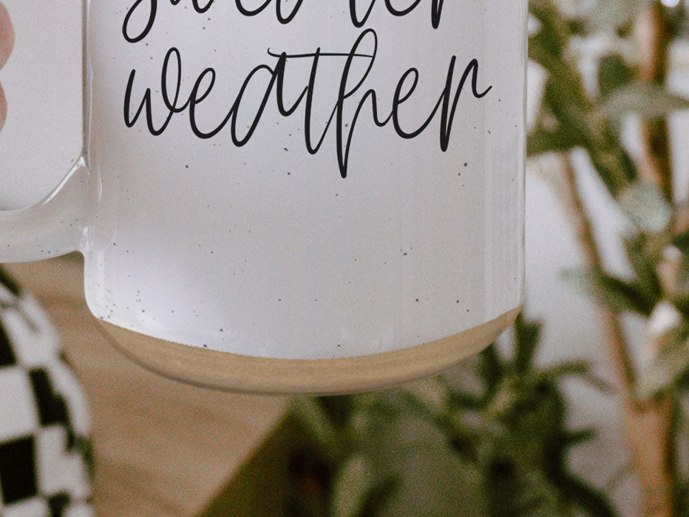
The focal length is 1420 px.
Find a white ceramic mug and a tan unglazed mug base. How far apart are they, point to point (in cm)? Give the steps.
White ceramic mug: at (286, 44), depth ≈ 25.3 cm
Tan unglazed mug base: at (304, 372), depth ≈ 26.1 cm
Difference in the image plane ≈ 6.0 cm
Depth difference = 26.1 - 25.3 = 0.8 cm
Straight-line distance = sqrt(difference in the image plane^2 + depth difference^2) = sqrt(6.0^2 + 0.8^2) = 6.1 cm
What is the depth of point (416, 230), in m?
0.261
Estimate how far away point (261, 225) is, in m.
0.258
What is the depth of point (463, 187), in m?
0.265
